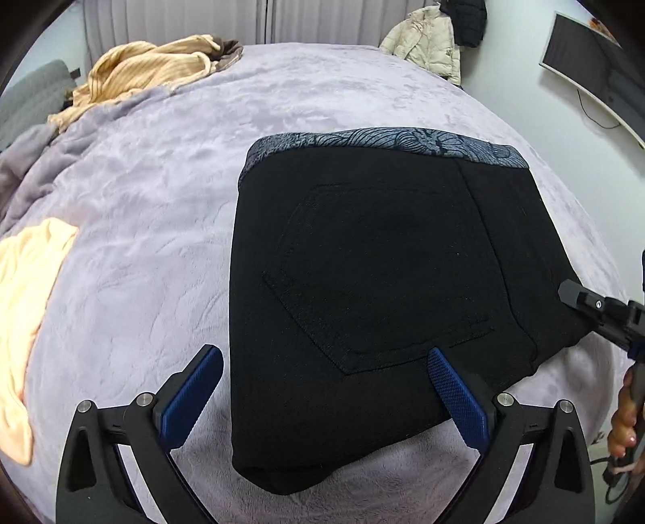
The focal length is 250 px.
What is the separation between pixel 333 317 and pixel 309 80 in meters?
0.625

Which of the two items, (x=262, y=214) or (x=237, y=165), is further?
(x=237, y=165)

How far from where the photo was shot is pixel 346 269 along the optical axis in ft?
0.471

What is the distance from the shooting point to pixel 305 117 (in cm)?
35.2

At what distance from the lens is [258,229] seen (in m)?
0.152

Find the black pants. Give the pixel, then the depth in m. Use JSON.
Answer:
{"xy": [375, 290], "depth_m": 0.137}

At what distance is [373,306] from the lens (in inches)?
5.20

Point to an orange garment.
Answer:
[24,306]

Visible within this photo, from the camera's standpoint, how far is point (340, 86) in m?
0.477

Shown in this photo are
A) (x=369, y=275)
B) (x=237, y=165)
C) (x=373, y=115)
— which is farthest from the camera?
(x=373, y=115)

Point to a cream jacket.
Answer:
[427,44]

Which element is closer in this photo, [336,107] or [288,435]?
[288,435]

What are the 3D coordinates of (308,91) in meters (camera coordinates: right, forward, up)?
(-0.032, 0.432, 0.395)

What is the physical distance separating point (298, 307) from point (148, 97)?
2.636ft

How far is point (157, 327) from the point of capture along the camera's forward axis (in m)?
0.173

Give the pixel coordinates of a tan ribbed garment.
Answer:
(149,73)

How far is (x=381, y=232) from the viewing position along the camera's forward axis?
0.513 feet

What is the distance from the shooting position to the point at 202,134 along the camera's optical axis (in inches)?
12.61

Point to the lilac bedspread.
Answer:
(161,194)

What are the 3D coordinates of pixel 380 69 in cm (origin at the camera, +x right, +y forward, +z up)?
(20.2, 64.6, 72.8)

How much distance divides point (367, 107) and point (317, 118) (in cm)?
12.9

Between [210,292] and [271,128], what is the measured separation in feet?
0.906
